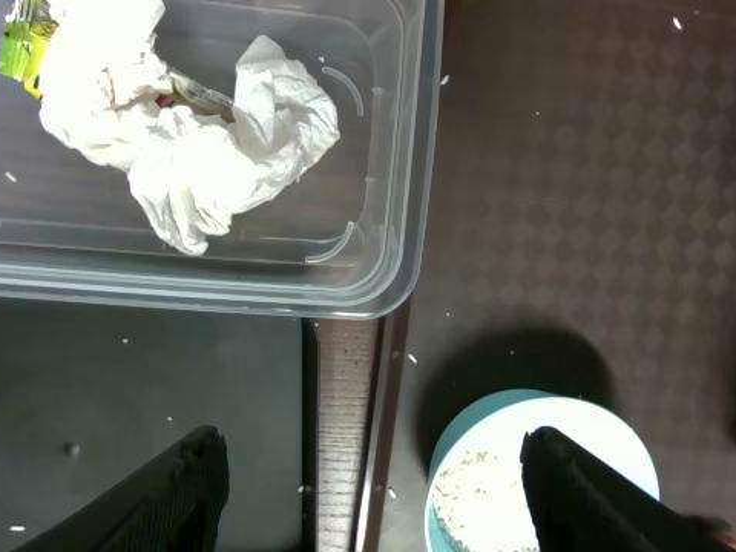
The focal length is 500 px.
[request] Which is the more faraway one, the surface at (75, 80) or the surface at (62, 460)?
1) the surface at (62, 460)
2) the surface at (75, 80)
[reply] 1) the surface at (62, 460)
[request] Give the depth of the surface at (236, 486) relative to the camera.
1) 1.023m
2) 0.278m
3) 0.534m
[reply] 2) 0.278m
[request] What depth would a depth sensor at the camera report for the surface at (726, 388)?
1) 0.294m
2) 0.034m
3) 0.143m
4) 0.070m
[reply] 1) 0.294m
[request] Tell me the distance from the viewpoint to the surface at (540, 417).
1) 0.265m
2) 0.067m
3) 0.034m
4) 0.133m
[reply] 1) 0.265m
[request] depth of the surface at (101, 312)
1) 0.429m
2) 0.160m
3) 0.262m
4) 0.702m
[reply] 3) 0.262m
